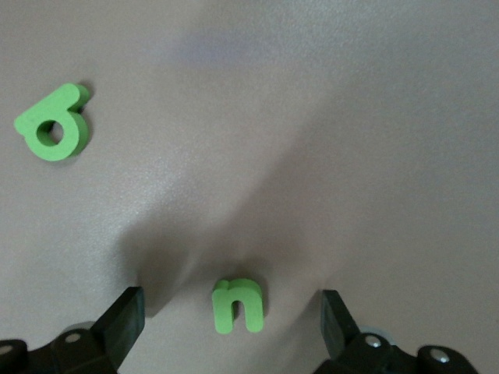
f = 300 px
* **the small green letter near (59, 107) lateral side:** left
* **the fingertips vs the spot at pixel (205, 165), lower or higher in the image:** lower
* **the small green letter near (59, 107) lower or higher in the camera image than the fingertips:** higher
